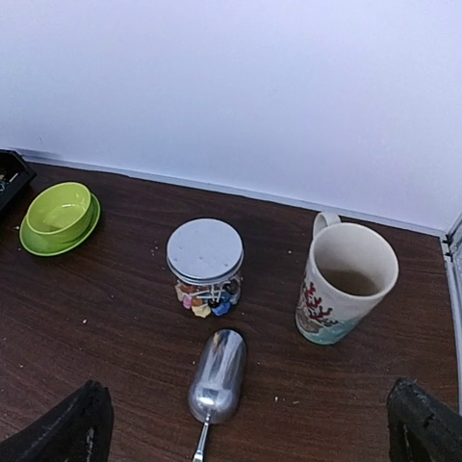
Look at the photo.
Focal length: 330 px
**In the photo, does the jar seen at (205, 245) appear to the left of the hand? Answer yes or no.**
yes

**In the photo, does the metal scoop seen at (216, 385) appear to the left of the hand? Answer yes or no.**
yes

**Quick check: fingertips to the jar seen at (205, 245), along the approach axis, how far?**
26.0 cm

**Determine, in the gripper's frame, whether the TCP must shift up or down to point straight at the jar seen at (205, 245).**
down

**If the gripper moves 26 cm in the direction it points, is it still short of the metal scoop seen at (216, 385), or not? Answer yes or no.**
no

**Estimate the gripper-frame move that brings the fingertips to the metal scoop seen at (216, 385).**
left 3.1 cm, then down 19.2 cm, then forward 16.3 cm

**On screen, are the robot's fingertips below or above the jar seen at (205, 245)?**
below

